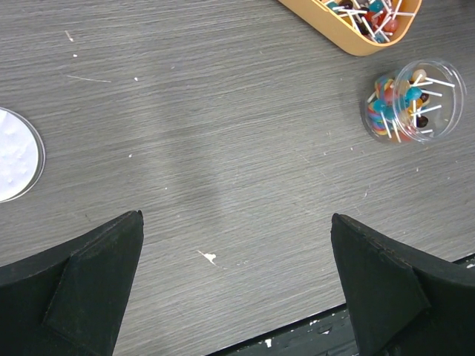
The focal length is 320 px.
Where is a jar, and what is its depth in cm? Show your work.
Position in the image: (413, 105)
Edges: (414, 61), (414, 141)
Size in the image = 141 - 61 = 80 px
Physical size: about 8.1 cm
Distance from the camera = focal length * physical size / size in the image = 320 * 8.1 / 80 = 32.4 cm
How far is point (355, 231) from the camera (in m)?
0.119
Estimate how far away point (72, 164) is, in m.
0.293
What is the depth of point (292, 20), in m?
0.342
